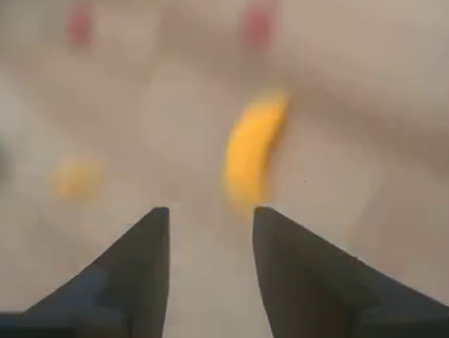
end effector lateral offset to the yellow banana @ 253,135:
Right: 5.3 centimeters.
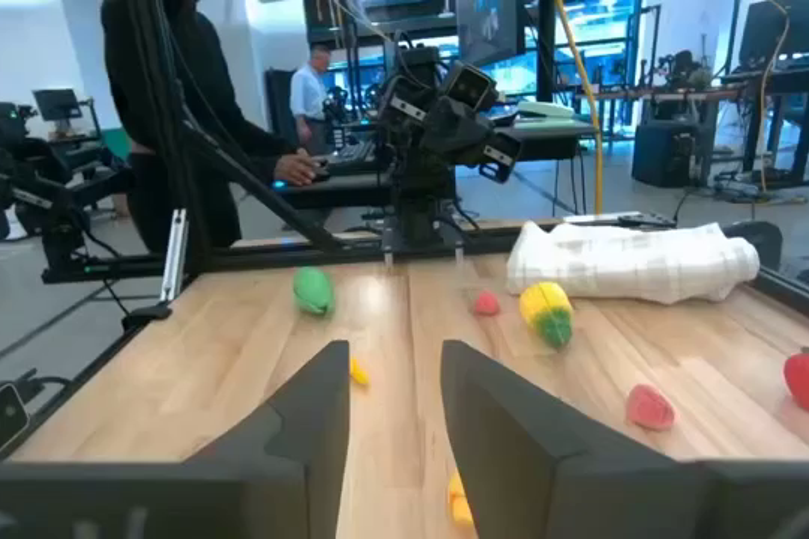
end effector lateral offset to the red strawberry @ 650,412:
Right: 20.2 centimeters.
